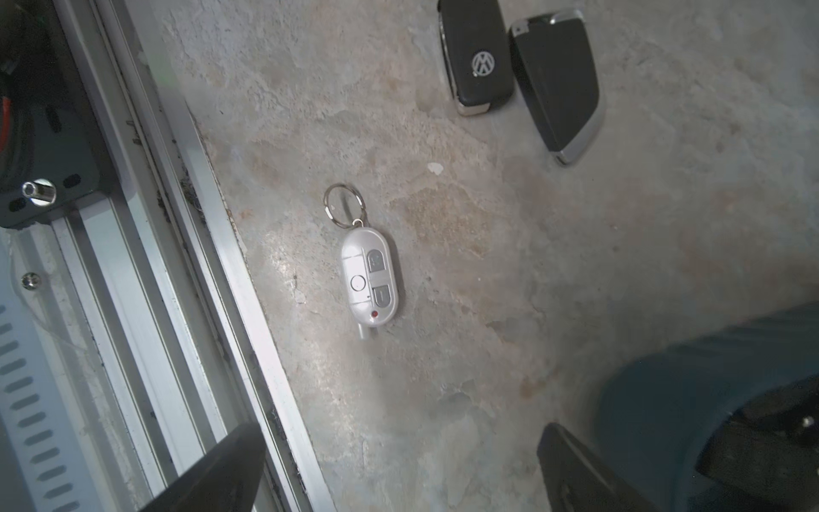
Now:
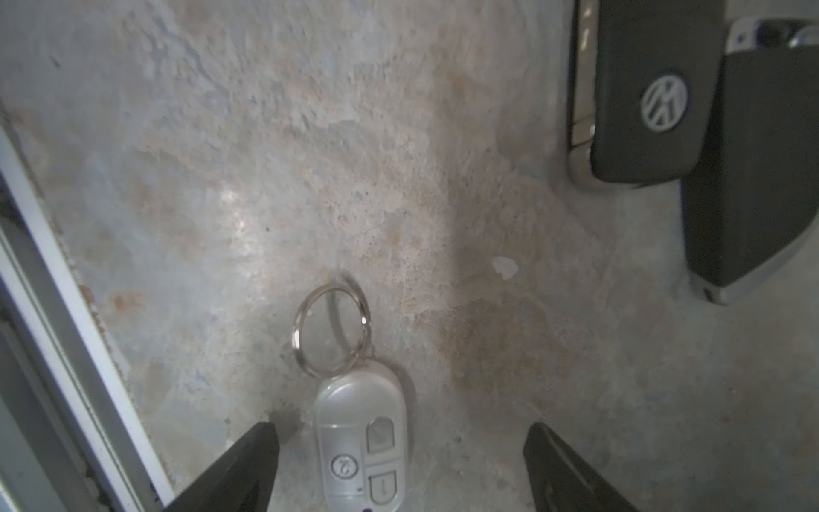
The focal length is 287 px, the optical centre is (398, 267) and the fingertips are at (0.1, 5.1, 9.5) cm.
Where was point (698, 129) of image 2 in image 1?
[506, 71]
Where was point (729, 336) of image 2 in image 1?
[597, 190]
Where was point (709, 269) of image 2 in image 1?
[551, 144]
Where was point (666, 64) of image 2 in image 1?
[478, 47]
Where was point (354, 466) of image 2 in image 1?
[363, 281]
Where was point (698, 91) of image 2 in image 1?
[498, 55]
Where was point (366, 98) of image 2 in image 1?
[350, 99]
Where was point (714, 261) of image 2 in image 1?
[551, 138]
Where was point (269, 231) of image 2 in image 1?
[310, 168]
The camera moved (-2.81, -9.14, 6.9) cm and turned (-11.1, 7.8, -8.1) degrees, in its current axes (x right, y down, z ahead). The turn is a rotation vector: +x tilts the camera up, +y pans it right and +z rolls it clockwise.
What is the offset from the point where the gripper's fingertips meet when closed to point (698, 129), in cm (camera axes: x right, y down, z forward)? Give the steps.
Match in image 1: (506, 71)
Lens distortion: small
With the camera's turn undone = (506, 71) rotated by (11.1, -7.8, 8.1) degrees = (510, 8)
Disparity in x = 510 - 698 = -188 px
Pixels from centre = 510 - 398 = 112 px
Depth = (focal length · move right - pixels from centre · move ahead) / disparity = (287 · (-2.81) - 112 · 6.9) / (-188) = (-806.47 - 772.8) / (-188) = -1579.27 / (-188) = 8.4 cm
Right of the camera ≈ 8.8 cm
Down from the camera ≈ -3.8 cm
From the fingertips = (right, down, depth) - fingertips = (8.8, -3.8, 8.4) - (0.1, 5.1, 9.5) = (8.7, -8.9, -1.1) cm
If I closed now, would that point be between the fingertips? no
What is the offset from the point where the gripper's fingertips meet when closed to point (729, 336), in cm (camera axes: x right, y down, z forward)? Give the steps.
Match in image 1: (597, 190)
Lens distortion: small, but non-square pixels can throw off triangulation
Depth ≈ 11.8 cm
Right of the camera ≈ 13.7 cm
Down from the camera ≈ 2.6 cm
From the fingertips = (right, down, depth) - fingertips = (13.7, 2.6, 11.8) - (0.1, 5.1, 9.5) = (13.6, -2.5, 2.3) cm
If I closed now, would that point be between the fingertips? no
